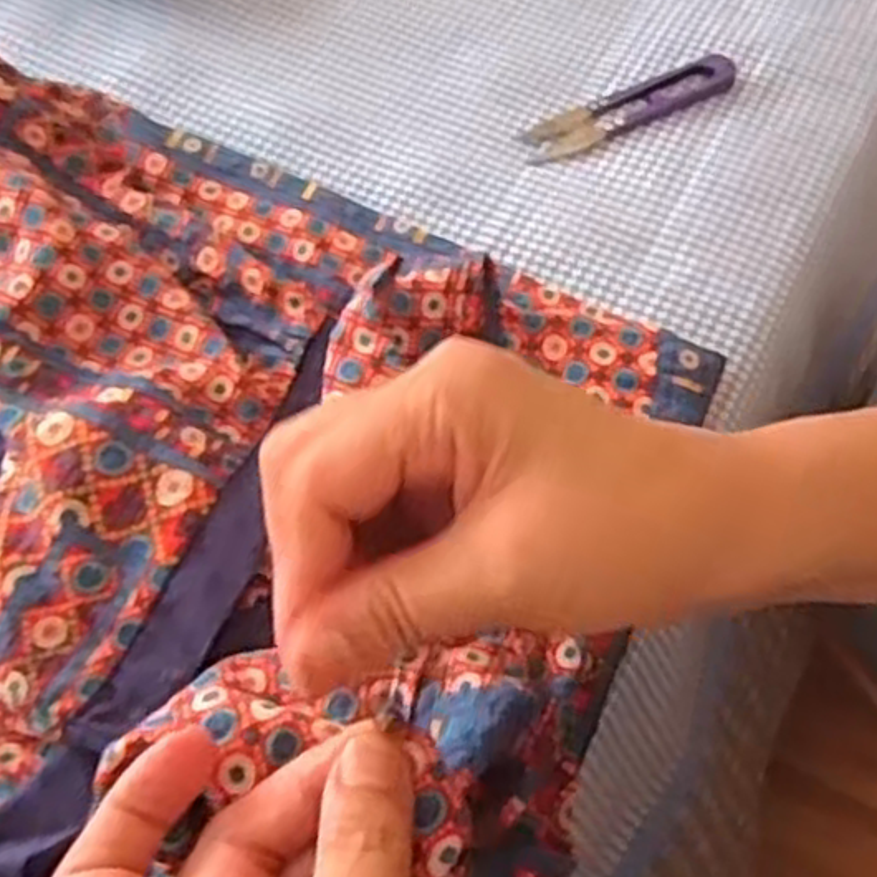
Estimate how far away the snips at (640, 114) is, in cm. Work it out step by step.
Edge pixels: (525, 152), (737, 69)
Physical span: about 10.0 cm
Span in the image = sqrt((737 - 525)^2 + (152 - 69)^2) = 228 px
Focal length: about 1090 px
Distance = focal length * physical span / span in the image = 1090 * 10.0 / 228 = 47.8 cm
